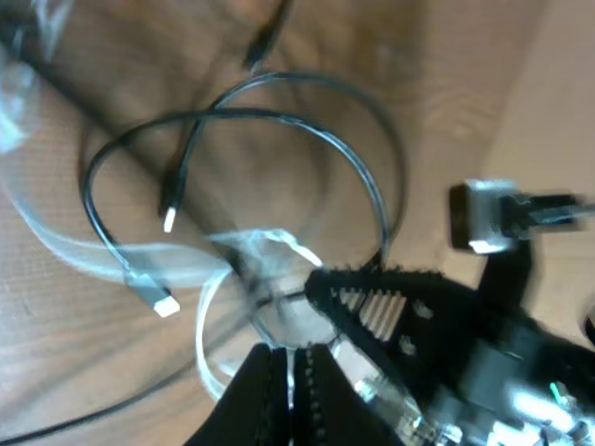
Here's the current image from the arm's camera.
**Find which of the point at (220,290) and the point at (506,118) lies farther from the camera. Reply in plain English.**
I think the point at (506,118).

**Give a pixel on a silver plug, and its distance along the optical axis in m.**
(485,213), 0.219 metres

